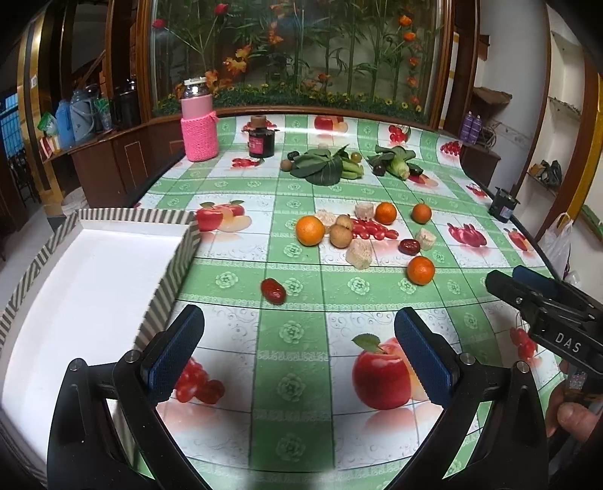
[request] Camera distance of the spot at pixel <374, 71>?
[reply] Its depth is about 104.6 cm.
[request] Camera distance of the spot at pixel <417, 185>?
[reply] Its depth is about 43.5 cm.
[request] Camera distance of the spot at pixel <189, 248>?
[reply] Its depth is about 22.3 cm.
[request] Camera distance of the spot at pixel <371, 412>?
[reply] Its depth is about 13.6 cm.
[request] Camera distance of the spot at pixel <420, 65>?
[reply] Its depth is about 97.4 cm.
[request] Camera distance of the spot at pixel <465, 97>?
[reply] Its depth is about 102.7 cm.
